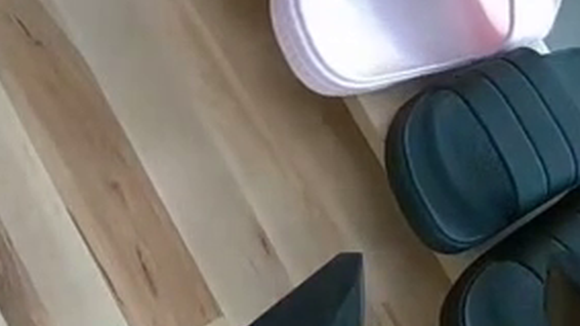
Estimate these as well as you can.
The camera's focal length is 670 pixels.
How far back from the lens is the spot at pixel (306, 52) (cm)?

The camera is 36.3 cm from the spot at pixel (306, 52).

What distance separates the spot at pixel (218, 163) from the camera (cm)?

I'd estimate 38.9 cm.

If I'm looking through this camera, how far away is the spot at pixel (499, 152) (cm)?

Close to 35.3 cm.

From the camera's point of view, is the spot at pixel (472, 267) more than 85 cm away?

no

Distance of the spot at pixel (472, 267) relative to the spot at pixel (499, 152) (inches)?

roughly 2.5 in

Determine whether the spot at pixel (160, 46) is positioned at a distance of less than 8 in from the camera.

no

